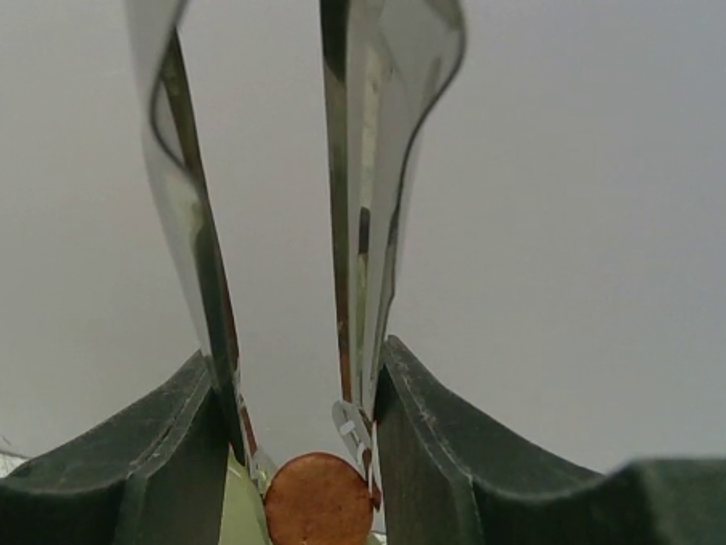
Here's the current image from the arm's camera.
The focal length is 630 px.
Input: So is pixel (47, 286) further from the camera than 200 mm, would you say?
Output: Yes.
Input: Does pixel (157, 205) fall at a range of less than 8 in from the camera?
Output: No.
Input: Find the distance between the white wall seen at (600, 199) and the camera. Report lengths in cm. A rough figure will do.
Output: ~32 cm.
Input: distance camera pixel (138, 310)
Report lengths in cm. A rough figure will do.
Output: ~43 cm.
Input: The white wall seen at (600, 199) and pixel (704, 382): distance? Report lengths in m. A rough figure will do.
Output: ~0.15 m.
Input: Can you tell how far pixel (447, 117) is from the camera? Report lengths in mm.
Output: ~306 mm.
